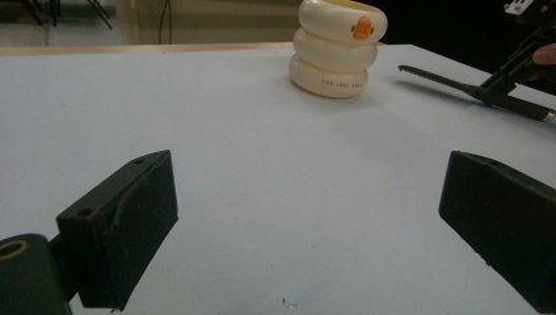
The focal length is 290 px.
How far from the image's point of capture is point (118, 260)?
63mm

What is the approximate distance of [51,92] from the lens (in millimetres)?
259

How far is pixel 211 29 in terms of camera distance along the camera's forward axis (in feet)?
5.163

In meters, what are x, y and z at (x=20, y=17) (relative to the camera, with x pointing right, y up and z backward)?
(-2.362, 1.282, -2.599)

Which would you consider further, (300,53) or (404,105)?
(404,105)

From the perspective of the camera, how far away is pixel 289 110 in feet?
1.000

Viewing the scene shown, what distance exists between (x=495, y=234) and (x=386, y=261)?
97 mm

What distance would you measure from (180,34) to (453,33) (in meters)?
1.305

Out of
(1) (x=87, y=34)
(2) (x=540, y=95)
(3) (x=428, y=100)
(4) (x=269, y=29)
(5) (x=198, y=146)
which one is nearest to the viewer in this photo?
(5) (x=198, y=146)

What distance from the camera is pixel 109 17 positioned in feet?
9.692

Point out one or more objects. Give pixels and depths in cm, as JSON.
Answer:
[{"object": "comb", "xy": [439, 79], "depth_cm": 43.3}]

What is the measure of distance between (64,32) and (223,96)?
300.8 cm

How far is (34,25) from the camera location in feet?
8.219

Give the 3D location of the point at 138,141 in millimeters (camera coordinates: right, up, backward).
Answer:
(-109, 13, -221)

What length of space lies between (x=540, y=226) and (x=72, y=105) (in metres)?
0.308

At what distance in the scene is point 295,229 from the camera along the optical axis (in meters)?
0.174

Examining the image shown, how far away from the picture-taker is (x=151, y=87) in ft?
0.982

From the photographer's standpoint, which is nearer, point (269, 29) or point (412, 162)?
point (412, 162)
